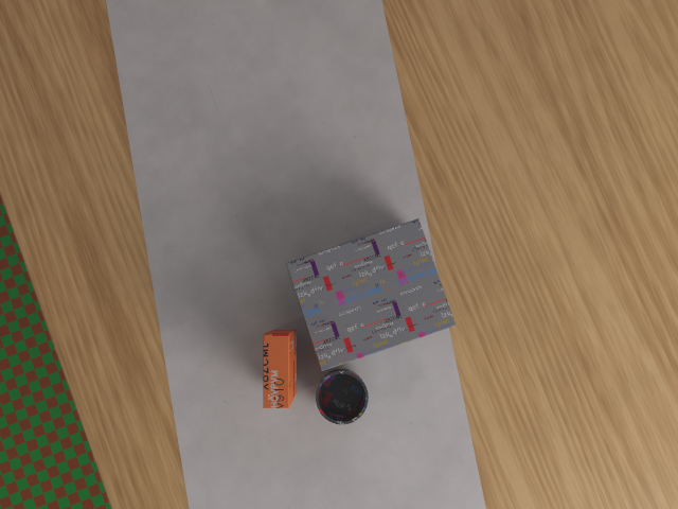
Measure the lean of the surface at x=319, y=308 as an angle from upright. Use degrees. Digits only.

90

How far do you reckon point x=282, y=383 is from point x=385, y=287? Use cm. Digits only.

11.1

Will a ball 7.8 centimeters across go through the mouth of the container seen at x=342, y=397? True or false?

false

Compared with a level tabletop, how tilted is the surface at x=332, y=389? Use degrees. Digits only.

0

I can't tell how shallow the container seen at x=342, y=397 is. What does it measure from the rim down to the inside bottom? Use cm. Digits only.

3.2

